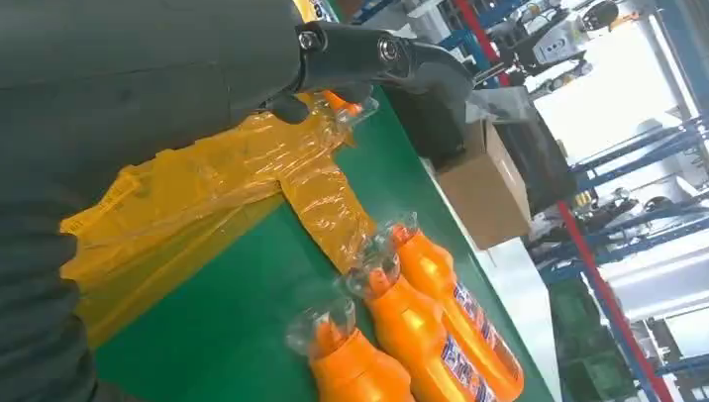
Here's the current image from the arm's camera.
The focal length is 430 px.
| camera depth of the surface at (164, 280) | 28.6 cm |
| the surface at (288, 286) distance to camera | 38.3 cm |
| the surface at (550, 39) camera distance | 266.6 cm |
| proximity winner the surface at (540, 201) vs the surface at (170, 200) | The surface at (170, 200) |
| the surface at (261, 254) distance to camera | 37.2 cm |
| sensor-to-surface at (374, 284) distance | 43.0 cm |
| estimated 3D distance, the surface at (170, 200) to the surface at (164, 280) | 6.0 cm |
